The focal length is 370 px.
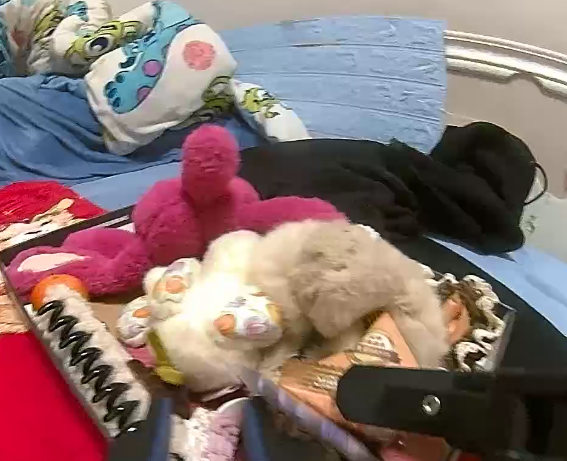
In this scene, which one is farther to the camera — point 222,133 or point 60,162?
point 60,162

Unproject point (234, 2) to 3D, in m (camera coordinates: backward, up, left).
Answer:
(-1.020, 0.736, 0.110)

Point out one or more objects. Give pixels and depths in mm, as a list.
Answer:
- black shallow tray [502,343]: 162 mm

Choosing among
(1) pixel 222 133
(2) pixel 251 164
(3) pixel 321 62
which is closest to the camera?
(1) pixel 222 133

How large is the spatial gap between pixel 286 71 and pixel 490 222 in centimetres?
72.6

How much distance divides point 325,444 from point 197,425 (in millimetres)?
45

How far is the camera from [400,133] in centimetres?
80.3

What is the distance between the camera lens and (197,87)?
79.2cm

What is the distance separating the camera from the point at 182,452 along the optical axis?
0.103m

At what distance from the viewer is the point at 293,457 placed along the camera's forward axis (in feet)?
0.263

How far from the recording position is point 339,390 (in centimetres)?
11.1

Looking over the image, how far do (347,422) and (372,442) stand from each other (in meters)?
0.012

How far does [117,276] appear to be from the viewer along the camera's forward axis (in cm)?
22.6

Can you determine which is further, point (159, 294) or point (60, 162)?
point (60, 162)

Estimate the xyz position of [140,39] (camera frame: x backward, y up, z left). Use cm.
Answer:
(-78.2, 48.8, 31.3)

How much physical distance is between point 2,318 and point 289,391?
23.1 centimetres

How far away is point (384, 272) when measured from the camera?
147 millimetres

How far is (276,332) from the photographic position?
150 millimetres
